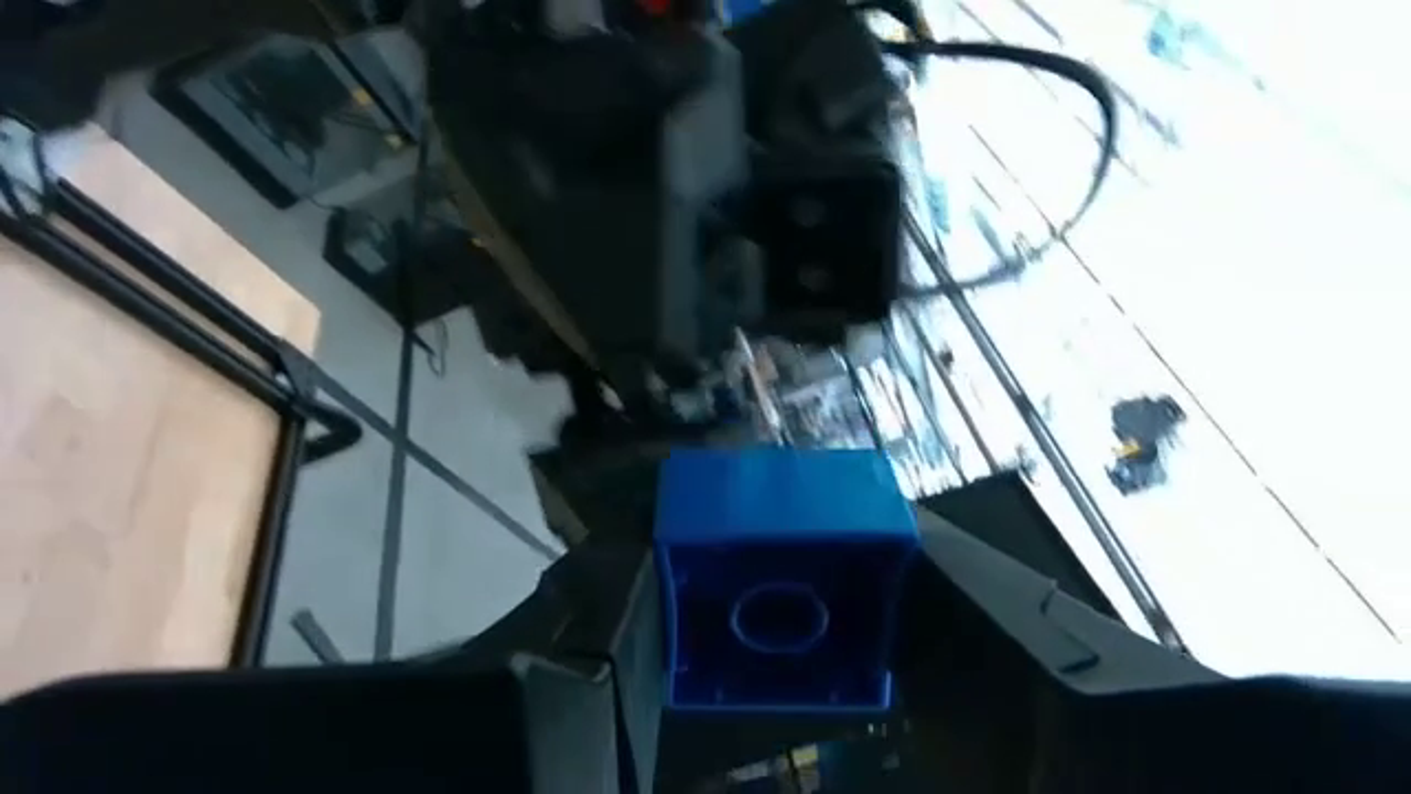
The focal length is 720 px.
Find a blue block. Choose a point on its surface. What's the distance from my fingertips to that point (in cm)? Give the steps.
Where the fingertips would meet: at (779, 525), depth ≈ 10.9 cm
Blue block: at (785, 521), depth ≈ 8.2 cm
Forward = object depth - fingertip depth = 8.2 - 10.9 = -2.7 cm
Right of the fingertips ≈ -0.2 cm
Down from the fingertips ≈ -0.5 cm
Total distance = sqrt(forward^2 + right^2 + down^2) = sqrt((-2.7)^2 + (-0.2)^2 + (-0.5)^2) = 2.8 cm
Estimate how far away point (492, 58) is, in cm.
13.4
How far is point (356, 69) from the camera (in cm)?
202.1
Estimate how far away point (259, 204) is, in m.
2.138
